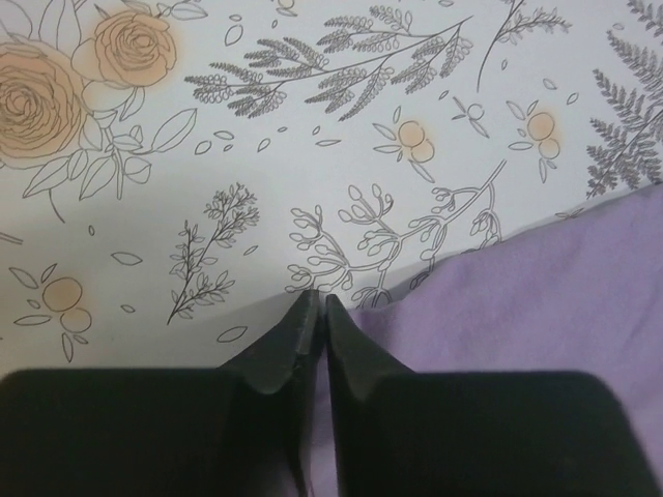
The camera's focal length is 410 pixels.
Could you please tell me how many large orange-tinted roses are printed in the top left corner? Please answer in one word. Two
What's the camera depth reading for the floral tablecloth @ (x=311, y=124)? 15.1 centimeters.
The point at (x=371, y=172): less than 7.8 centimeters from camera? No.
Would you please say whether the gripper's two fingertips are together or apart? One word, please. Together
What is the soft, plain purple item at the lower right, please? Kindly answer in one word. Cloth
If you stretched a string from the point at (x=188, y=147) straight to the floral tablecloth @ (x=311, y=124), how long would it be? 4.5 centimeters.
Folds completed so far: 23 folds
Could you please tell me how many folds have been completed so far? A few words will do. 23 folds
